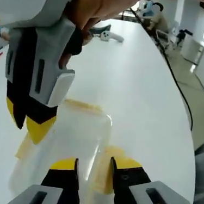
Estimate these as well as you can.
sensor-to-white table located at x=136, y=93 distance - 31.6 centimetres.
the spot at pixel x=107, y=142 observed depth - 21.7 centimetres.
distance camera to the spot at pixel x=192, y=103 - 151.0 centimetres.
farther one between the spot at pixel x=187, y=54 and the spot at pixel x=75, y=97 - The spot at pixel x=187, y=54.
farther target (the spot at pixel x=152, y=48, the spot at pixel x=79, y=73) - The spot at pixel x=152, y=48.
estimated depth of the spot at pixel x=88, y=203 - 13.5 centimetres.
